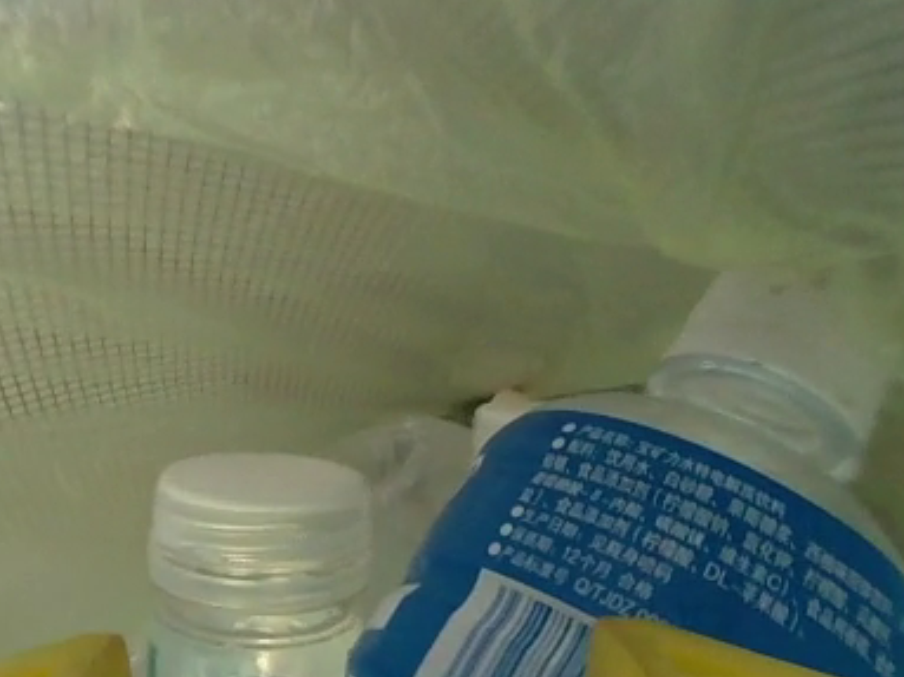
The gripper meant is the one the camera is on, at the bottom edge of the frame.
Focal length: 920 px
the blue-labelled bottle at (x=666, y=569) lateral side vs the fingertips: Right.
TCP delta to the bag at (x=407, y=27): Right: 0.01 m, up: 0.06 m and forward: 0.04 m.
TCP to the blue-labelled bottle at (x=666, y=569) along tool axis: 0.02 m.
